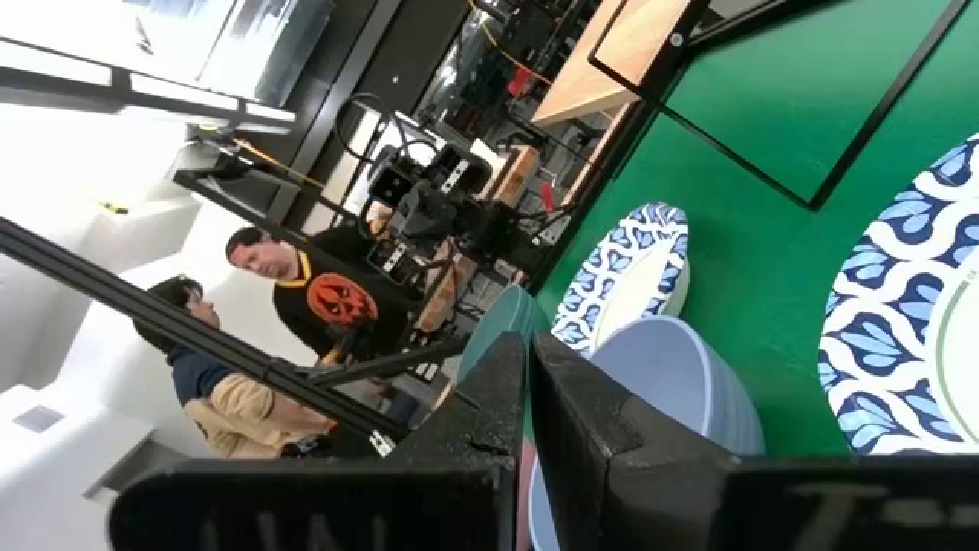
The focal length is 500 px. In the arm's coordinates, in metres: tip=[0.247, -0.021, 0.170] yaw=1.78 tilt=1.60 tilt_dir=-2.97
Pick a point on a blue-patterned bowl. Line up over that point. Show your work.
Blue-patterned bowl: at (898, 276)
Where the gripper would land: below the image
Gap right in the image ≈ 0.076 m
Gap up in the image ≈ 0.102 m
Image right, in the arm's axes = (cos(yaw), sin(yaw)) = (cos(1.78), sin(1.78)) = (-0.208, 0.978)
Image up, in the arm's axes = (-sin(yaw), cos(yaw)) = (-0.978, -0.208)
Move = gap right * image right + gap up * image up = 0.076 * (-0.208, 0.978) + 0.102 * (-0.978, -0.208) = (-0.116, 0.053) m
Target = tip + move = (0.247, -0.021) + (-0.116, 0.053) = (0.131, 0.032) m
Length of the move = sqrt((-0.116)^2 + 0.053^2) = 0.128 m
Lined up to begin with (within 0.02 m)? 0.128 >= 0.02, so no
